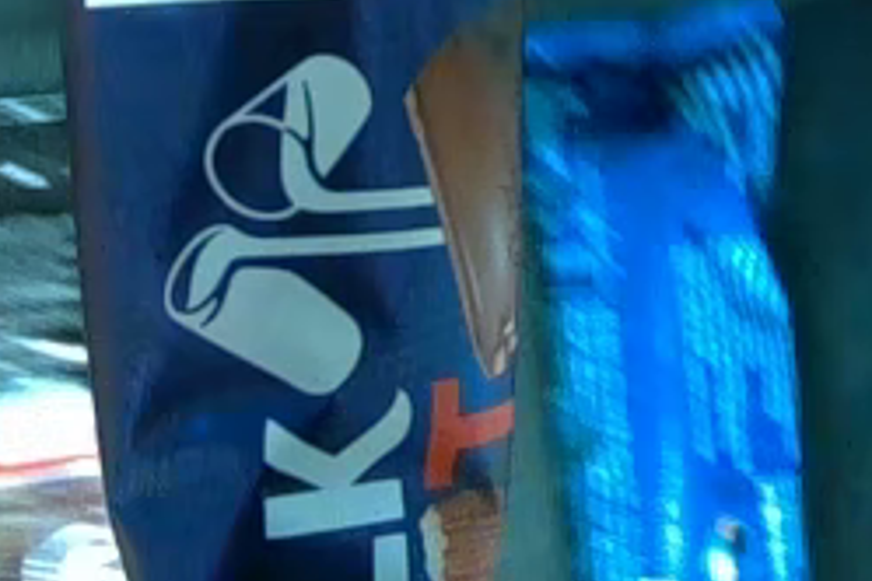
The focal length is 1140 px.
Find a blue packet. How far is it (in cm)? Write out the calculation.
Pixel: (653, 96)
Edges: (558, 453), (796, 440)
Span in the image = √((796 - 558)² + (453 - 440)²) = 238 px
Actual span ≈ 4.2 cm
Depth = focal length · actual span / span in the image = 1140 · 4.2 / 238 = 20.1 cm
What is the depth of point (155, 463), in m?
0.070
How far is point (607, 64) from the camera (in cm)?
21.0
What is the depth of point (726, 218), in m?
0.201
